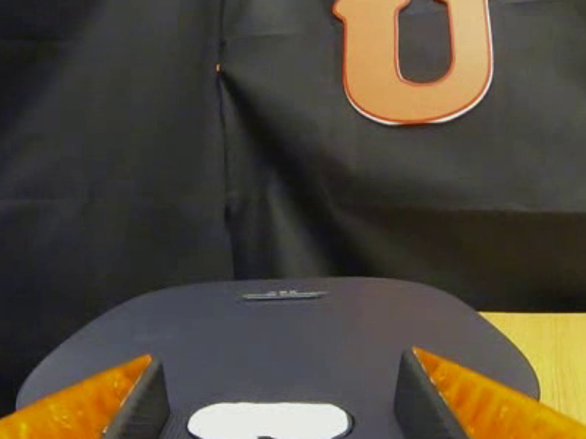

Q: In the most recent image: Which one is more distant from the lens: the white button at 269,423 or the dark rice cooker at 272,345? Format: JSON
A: {"result": "dark rice cooker"}
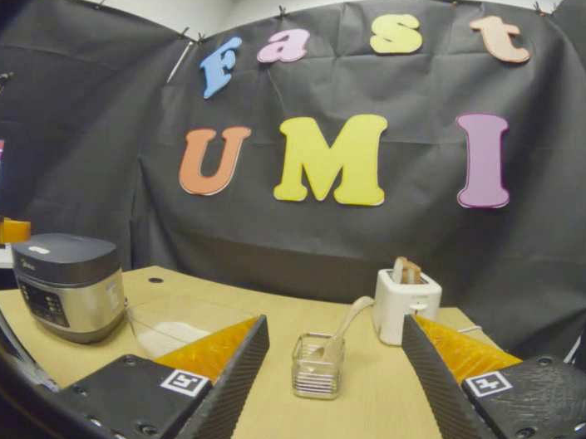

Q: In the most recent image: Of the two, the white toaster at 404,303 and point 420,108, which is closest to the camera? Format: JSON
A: {"result": "white toaster at 404,303"}
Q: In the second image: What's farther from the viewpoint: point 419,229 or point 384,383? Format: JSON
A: {"result": "point 419,229"}
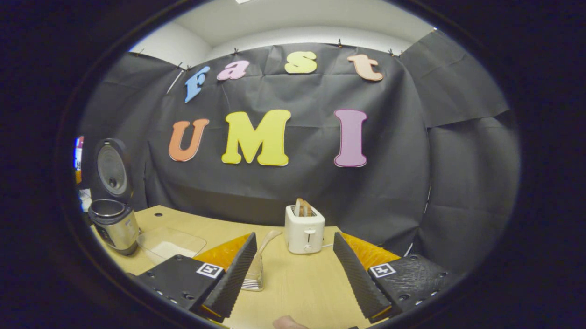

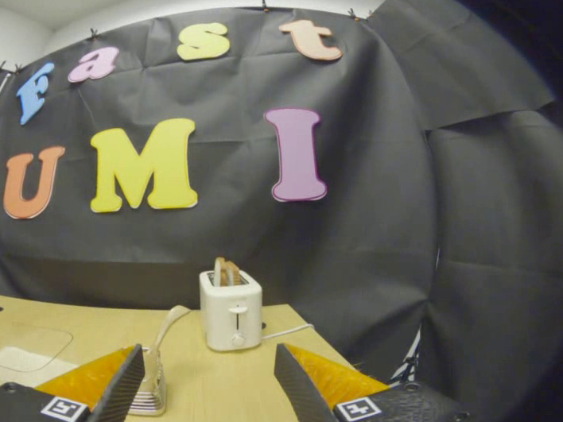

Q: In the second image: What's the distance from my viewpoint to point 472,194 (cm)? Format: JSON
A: {"result_cm": 61.8}
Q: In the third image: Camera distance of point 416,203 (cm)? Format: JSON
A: {"result_cm": 56.1}
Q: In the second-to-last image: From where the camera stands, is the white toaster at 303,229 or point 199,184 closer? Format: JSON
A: {"result": "white toaster at 303,229"}
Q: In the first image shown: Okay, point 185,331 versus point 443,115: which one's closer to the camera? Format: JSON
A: {"result": "point 185,331"}
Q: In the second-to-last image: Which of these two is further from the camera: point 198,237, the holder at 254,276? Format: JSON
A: {"result": "point 198,237"}
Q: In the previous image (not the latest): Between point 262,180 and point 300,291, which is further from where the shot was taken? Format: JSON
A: {"result": "point 262,180"}
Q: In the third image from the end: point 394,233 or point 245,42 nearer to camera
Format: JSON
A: {"result": "point 394,233"}
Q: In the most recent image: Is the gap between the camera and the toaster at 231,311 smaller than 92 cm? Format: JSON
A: {"result": true}
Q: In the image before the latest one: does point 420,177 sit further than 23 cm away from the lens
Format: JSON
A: {"result": true}
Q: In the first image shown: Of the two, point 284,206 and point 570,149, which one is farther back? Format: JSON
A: {"result": "point 284,206"}
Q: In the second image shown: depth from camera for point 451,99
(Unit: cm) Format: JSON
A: {"result_cm": 65.1}
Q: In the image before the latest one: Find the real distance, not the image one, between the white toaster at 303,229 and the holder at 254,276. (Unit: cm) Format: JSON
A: {"result_cm": 24.1}
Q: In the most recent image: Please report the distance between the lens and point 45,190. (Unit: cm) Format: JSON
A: {"result_cm": 63.9}
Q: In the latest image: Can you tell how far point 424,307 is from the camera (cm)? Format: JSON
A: {"result_cm": 71.9}
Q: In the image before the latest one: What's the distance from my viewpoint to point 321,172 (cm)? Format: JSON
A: {"result_cm": 67.8}
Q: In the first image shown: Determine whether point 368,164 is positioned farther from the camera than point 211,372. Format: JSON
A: {"result": true}
